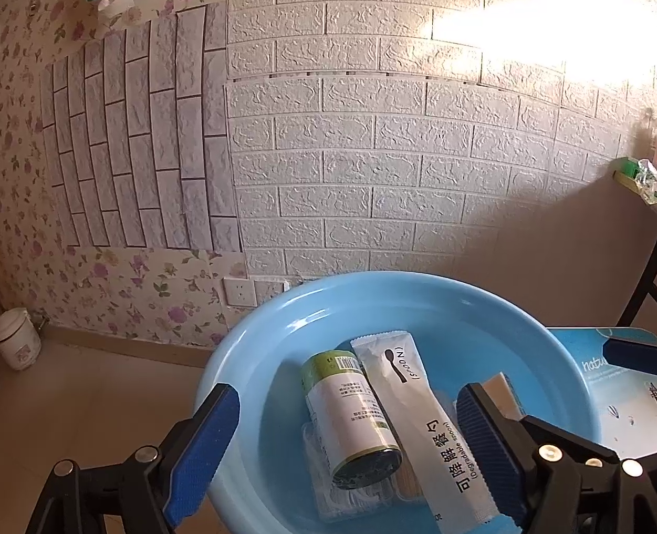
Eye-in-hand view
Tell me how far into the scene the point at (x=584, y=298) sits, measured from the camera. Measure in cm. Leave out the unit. 71.0
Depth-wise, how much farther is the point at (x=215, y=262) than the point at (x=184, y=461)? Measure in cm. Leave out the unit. 72.4
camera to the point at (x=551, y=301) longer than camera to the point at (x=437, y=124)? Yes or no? yes
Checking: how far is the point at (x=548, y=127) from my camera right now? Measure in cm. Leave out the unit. 52.5
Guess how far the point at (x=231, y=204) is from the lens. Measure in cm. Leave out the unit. 71.0
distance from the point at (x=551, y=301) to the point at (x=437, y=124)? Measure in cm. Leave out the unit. 56.6
